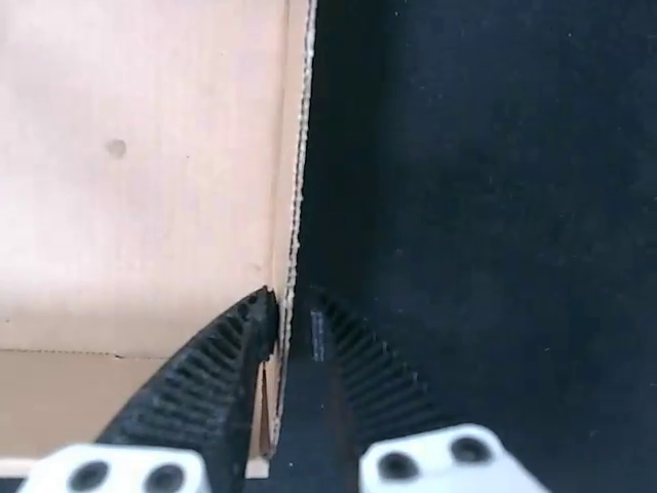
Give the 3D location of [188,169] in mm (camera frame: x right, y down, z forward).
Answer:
(-43, -22, 148)

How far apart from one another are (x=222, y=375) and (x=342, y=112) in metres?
0.093

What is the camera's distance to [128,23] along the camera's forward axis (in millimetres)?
141

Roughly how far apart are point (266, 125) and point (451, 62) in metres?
0.064

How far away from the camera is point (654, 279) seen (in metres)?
0.180

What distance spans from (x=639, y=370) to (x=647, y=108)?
0.337ft

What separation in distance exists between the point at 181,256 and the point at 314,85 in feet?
0.229

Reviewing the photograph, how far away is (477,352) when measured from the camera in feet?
0.585

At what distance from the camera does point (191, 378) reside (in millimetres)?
98

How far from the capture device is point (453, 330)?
0.574ft

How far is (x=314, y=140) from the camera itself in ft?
0.507

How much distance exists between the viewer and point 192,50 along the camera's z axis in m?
0.145

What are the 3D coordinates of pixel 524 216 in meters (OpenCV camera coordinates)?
(0.072, -0.008, 0.168)

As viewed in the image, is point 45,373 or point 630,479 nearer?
point 45,373

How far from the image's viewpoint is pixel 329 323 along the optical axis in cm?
11.5
